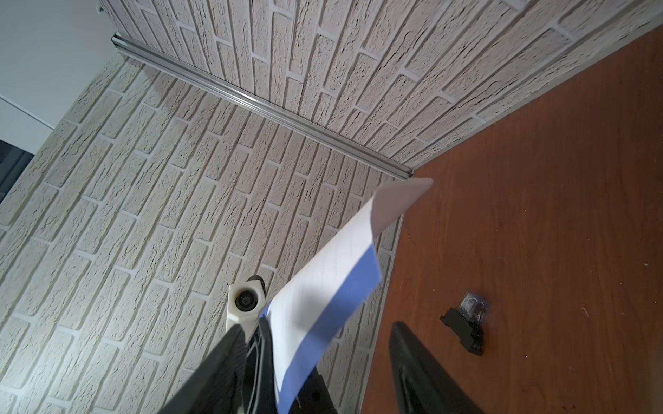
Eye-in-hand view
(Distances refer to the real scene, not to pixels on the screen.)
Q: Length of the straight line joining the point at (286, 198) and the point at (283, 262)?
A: The estimated distance from the point at (283, 262) to the point at (286, 198) is 171mm.
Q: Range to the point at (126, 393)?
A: The point at (126, 393) is at a depth of 505mm.
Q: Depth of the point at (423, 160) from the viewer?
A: In this image, the depth of the point at (423, 160) is roughly 740mm.
